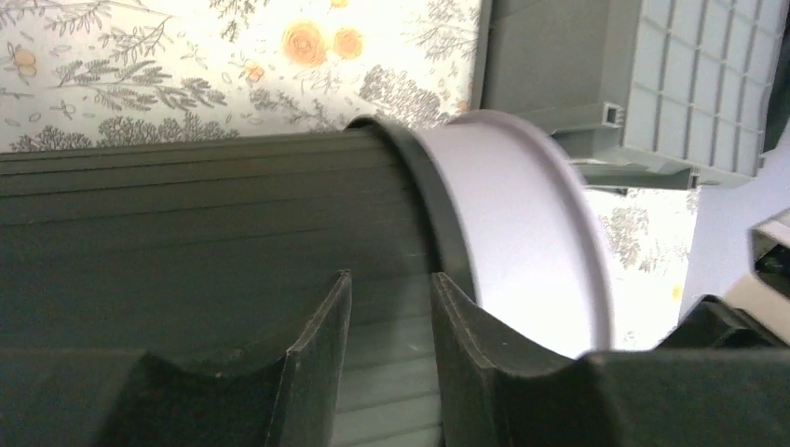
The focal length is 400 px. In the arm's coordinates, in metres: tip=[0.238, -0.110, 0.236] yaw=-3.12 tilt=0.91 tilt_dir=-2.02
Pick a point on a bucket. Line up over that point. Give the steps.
Bucket: pixel (530, 225)
Going straight down, the gripper lands at: (371, 270)
Offset right in the image ≈ 0.072 m
Offset up in the image ≈ 0.016 m
Image right, in the arm's axes = (cos(yaw), sin(yaw)) = (cos(-3.12), sin(-3.12)) = (-1.000, -0.022)
Image up, in the arm's axes = (-sin(yaw), cos(yaw)) = (0.022, -1.000)
Move = offset right × image right + offset up × image up = 0.072 × (-1.000, -0.022) + 0.016 × (0.022, -1.000) = (-0.072, -0.018) m
New position = tip + move = (0.238, -0.110) + (-0.072, -0.018) = (0.166, -0.128) m
Length of the move = √((-0.072)² + (-0.018)²) = 0.074 m
Lined up before the move (within 0.02 m)? 0.074 ≥ 0.02, so no
